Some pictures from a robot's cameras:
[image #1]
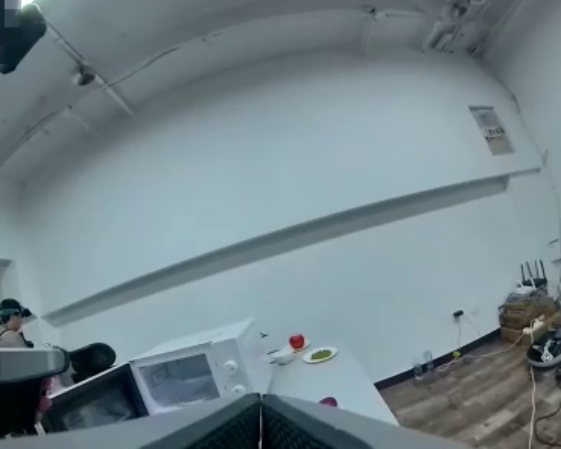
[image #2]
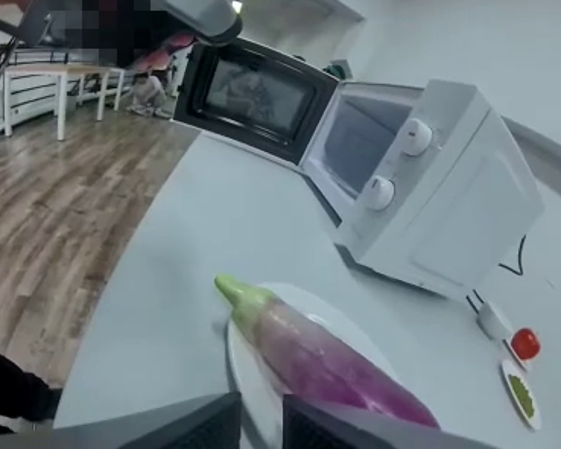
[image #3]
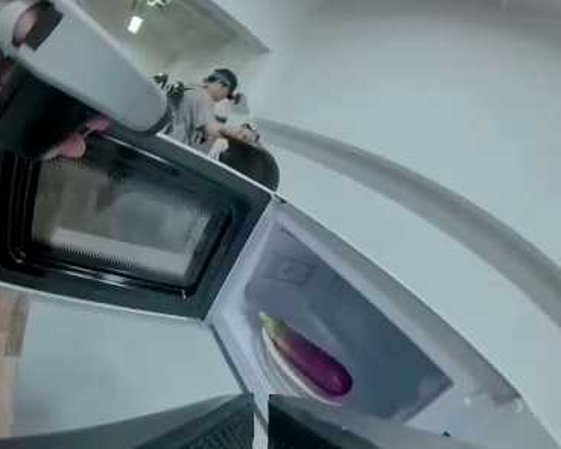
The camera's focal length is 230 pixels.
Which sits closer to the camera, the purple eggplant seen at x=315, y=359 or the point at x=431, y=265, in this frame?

purple eggplant seen at x=315, y=359

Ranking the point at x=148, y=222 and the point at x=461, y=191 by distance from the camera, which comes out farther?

point at x=461, y=191

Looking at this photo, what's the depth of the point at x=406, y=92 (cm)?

132

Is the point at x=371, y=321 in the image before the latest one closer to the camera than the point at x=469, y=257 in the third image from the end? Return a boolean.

true

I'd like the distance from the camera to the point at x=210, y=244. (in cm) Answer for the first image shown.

167

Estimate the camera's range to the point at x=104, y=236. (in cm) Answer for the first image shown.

172

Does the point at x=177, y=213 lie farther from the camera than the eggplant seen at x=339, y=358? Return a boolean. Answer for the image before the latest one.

true

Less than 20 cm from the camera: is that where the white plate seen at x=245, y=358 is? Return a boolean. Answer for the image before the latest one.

true

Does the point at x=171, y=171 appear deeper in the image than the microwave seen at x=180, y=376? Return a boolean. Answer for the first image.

true

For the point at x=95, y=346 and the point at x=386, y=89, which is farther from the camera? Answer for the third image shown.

point at x=386, y=89

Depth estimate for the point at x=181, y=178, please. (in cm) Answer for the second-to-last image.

32

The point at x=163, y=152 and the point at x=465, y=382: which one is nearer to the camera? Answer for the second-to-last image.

point at x=465, y=382

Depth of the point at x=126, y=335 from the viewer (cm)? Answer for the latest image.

26

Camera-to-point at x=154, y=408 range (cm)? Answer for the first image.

56

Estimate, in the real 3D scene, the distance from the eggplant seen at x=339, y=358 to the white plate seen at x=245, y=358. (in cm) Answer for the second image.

5

